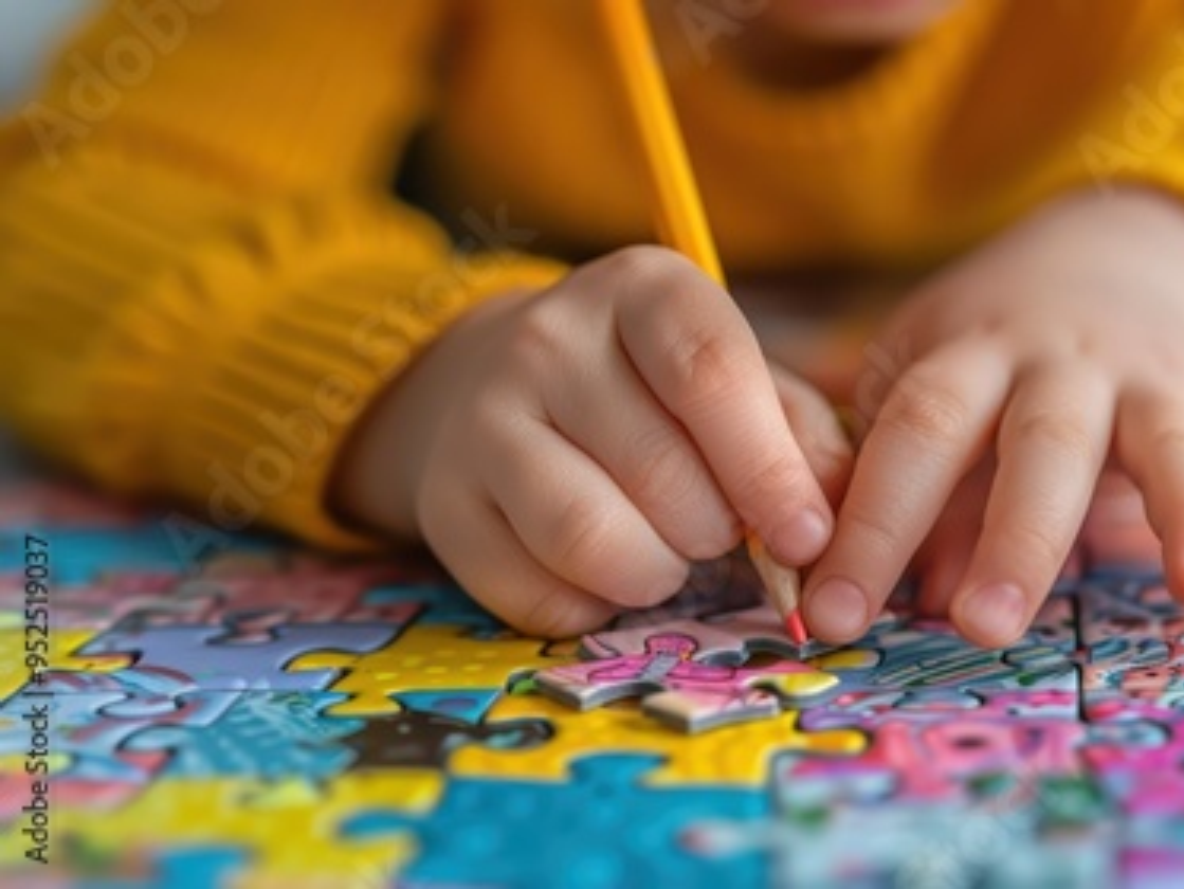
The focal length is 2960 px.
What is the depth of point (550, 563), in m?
0.463
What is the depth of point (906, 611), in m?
0.475
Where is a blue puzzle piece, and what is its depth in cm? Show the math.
Location: (242, 655)
Edges: (84, 652), (395, 633)
Span in pixels = sqrt((395 - 84)^2 + (652 - 633)^2) = 312 px
True span ≈ 4.9 cm
Depth = focal length * true span / span in pixels = 2960 * 4.9 / 312 = 46.5 cm
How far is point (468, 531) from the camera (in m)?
0.478
